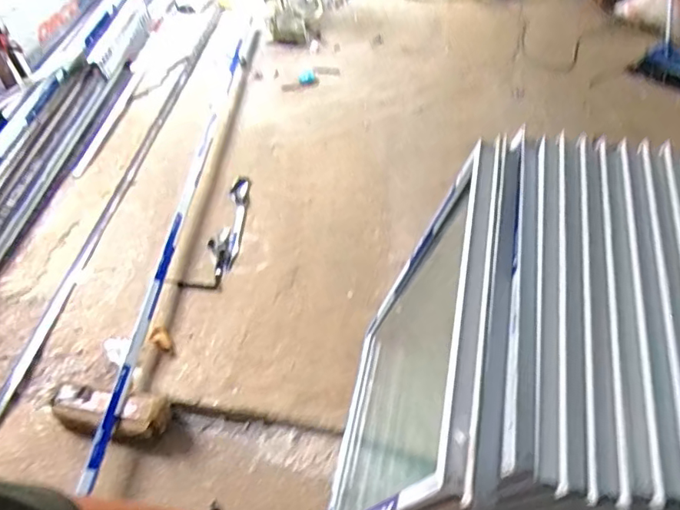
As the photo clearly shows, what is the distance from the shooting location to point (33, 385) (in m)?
1.542

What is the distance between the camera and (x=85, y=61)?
2.236m

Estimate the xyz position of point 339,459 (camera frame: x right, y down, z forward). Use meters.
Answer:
(-0.001, 0.522, 1.360)

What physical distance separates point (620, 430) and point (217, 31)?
2.437 meters

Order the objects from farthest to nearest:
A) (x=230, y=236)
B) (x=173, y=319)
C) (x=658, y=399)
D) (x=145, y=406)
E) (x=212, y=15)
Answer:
(x=212, y=15) > (x=230, y=236) > (x=173, y=319) > (x=145, y=406) > (x=658, y=399)

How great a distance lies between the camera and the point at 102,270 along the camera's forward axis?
68.18 inches

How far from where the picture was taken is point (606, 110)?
214.6 cm

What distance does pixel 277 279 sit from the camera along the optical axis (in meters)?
1.710

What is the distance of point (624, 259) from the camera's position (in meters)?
0.787

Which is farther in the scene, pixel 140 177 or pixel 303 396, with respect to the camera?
pixel 140 177

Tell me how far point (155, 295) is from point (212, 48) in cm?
126.4

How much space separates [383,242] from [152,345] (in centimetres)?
79.1

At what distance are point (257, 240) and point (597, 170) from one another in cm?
117.8

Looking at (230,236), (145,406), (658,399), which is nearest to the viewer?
(658,399)

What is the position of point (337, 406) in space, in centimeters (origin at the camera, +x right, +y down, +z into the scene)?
(-0.5, 41.4, 145.7)

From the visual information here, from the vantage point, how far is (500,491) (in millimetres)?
1027

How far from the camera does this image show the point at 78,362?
156.6cm

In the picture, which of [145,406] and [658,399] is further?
[145,406]

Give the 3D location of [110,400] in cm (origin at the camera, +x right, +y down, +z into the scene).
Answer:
(-59.9, 38.1, 142.4)

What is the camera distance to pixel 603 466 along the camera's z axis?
61.8 centimetres

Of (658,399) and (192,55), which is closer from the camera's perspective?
(658,399)

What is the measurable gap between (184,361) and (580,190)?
3.841 feet

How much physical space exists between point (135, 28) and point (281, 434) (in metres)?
1.932
